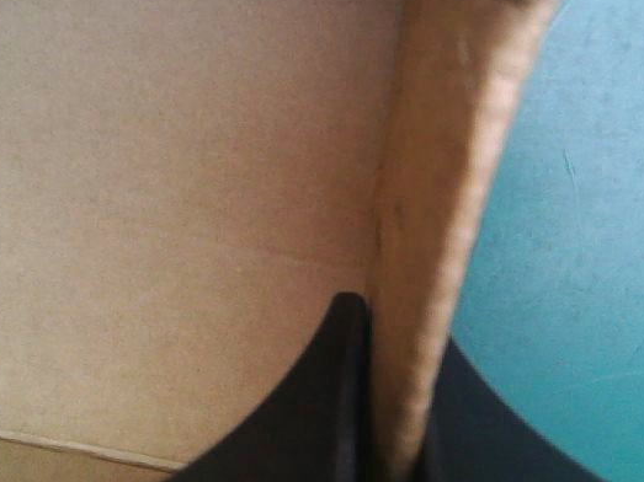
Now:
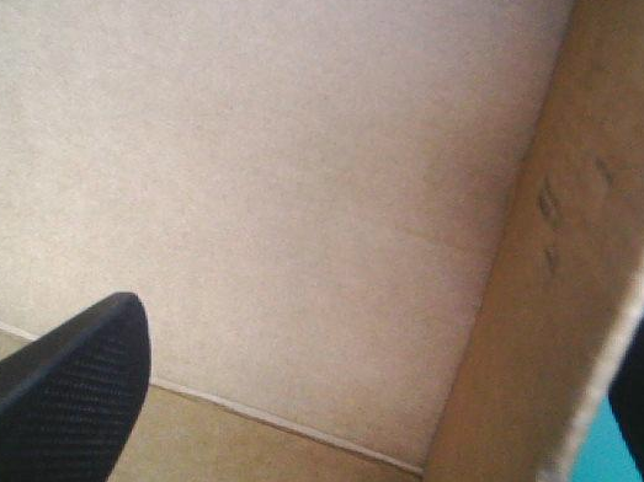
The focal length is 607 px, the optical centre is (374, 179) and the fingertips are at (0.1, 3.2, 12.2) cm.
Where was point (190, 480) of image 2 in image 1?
out of view
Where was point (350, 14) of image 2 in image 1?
[175, 19]
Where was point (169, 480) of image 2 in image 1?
out of view
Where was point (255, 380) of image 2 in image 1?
[124, 423]
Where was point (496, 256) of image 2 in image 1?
[368, 268]
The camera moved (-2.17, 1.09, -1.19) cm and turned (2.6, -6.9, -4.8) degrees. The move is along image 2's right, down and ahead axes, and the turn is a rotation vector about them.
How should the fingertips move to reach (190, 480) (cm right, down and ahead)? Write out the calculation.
Same point in image 1: out of view, so can't triangulate
Estimated depth ≈ 19.7 cm
Right of the camera = (x − centre x) × depth ÷ focal length = (190 − 374) × 19.7 ÷ 607 = -6.0 cm
Down from the camera = (y − centre y) × depth ÷ focal length = (480 − 179) × 19.7 ÷ 607 = 9.8 cm
Offset = (right, down, depth) − fingertips = (-6.0, 9.8, 19.7) − (0.1, 3.2, 12.2) = (-6.1, 6.6, 7.5) cm
Would the fingertips close on that exact spot? no
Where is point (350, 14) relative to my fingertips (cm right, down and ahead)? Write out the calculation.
Same point in image 1: (175, 19)
Lens distortion: small
With the camera's turn undone = (175, 19) rotated by (-2.6, 6.9, 4.8) degrees = (267, 40)
Disparity in x = 267 − 350 = -83 px
Pixels from centre = 267 − 374 = -107 px
Depth = (focal length × move right − pixels from centre × move ahead) ÷ disparity = (607 × (-2.17) − (-107) × (-1.19)) ÷ (-83) = (-1317.19 − 127.33) ÷ (-83) = -1444.52 ÷ (-83) = 17.4 cm
Right of the camera = (x − centre x) × depth ÷ focal length = (350 − 374) × 17.4 ÷ 607 = -0.7 cm
Down from the camera = (y − centre y) × depth ÷ focal length = (14 − 179) × 17.4 ÷ 607 = -4.7 cm
Offset = (right, down, depth) − fingertips = (-0.7, -4.7, 17.4) − (0.1, 3.2, 12.2) = (-0.8, -7.9, 5.2) cm
Would the fingertips close on that exact spot? no
